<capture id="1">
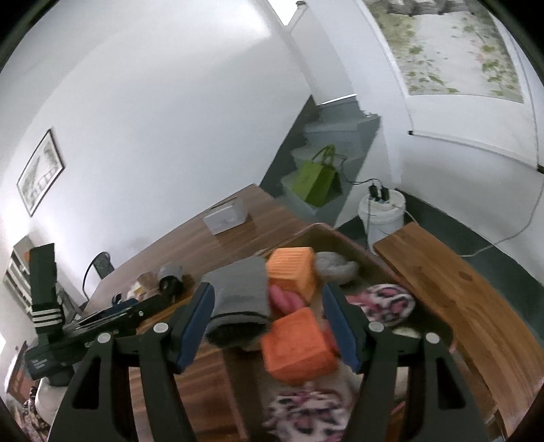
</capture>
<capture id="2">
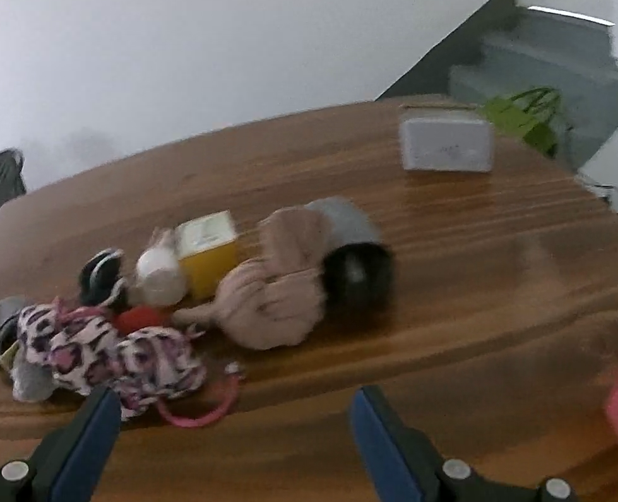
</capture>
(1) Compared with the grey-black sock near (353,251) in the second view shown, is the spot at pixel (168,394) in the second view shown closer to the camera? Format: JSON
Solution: {"answer": true}
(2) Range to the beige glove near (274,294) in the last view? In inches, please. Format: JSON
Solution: {"answer_in": 9.1}
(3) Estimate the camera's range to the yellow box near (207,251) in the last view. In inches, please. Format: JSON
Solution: {"answer_in": 11.1}
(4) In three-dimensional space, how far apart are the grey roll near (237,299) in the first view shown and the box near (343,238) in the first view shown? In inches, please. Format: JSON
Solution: {"answer_in": 5.8}
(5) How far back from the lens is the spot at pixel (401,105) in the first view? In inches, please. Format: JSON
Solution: {"answer_in": 31.1}
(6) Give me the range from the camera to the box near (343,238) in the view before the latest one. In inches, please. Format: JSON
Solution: {"answer_in": 9.7}
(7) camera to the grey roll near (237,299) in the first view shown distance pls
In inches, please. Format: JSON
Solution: {"answer_in": 7.5}
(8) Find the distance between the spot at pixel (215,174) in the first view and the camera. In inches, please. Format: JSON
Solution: {"answer_in": 75.3}
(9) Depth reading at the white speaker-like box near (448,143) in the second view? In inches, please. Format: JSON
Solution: {"answer_in": 16.0}
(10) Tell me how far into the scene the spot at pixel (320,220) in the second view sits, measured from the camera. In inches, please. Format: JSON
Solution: {"answer_in": 9.5}
